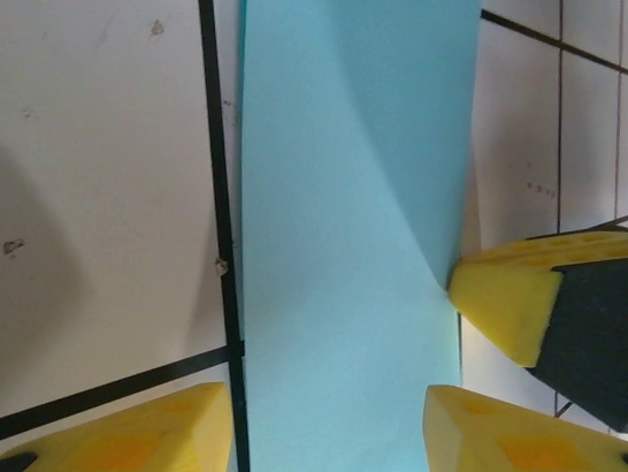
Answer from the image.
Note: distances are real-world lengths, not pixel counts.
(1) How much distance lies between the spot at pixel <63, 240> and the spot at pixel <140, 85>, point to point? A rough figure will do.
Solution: Around 3 cm.
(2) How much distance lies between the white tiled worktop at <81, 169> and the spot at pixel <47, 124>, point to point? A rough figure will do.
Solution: Around 1 cm.
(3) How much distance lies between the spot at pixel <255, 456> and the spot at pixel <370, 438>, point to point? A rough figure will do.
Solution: Around 5 cm.
